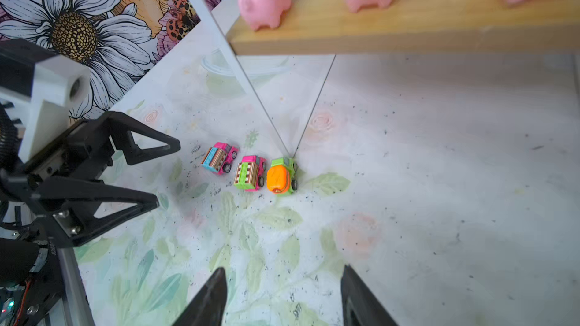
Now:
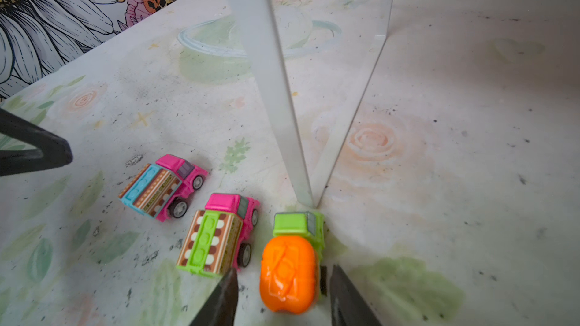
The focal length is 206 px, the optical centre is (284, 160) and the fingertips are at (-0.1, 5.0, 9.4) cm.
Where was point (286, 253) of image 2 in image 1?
[275, 172]
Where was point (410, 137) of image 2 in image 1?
[340, 117]
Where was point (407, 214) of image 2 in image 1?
[333, 154]
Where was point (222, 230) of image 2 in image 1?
[250, 168]
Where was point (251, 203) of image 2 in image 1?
[261, 159]
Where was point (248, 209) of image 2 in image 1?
[260, 161]
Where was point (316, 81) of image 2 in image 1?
[293, 89]
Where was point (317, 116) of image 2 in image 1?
[294, 110]
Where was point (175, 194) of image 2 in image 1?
[224, 160]
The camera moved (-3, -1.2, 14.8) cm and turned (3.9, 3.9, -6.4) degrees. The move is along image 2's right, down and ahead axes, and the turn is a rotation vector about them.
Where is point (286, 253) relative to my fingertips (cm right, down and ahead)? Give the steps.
Same point in image 1: (275, 172)
Lens distortion: small, but non-square pixels can throw off triangulation
Depth: about 9.2 cm
Right of the camera: about 0.1 cm
Down from the camera: about 3.9 cm
Offset = (right, down, depth) - fingertips = (0.1, 3.9, 9.2) - (-0.1, 5.0, 9.4) = (0.2, -1.1, -0.2) cm
Would closing now pinch that exact spot? maybe
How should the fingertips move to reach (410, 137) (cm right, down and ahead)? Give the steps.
Same point in image 1: (340, 117)
Lens distortion: small
Corrected for the turn = (340, 117) rotated by (-3.9, -3.9, 6.4) degrees = (328, 138)
Disparity in x = 328 - 410 = -82 px
Pixels from centre = 328 - 284 = 44 px
Depth = (focal length * move right - pixels from centre * move ahead) / disparity = (206 * (-3) - 44 * 14.8) / (-82) = (-618 - 651.2) / (-82) = -1269.2 / (-82) = 15.5 cm
Right of the camera = (x - centre x) * depth / focal length = (410 - 284) * 15.5 / 206 = 9.5 cm
Down from the camera = (y - centre y) * depth / focal length = (137 - 160) * 15.5 / 206 = -1.7 cm
Offset = (right, down, depth) - fingertips = (9.5, -1.7, 15.5) - (-0.1, 5.0, 9.4) = (9.6, -6.7, 6.1) cm
Would closing now pinch that exact spot? no
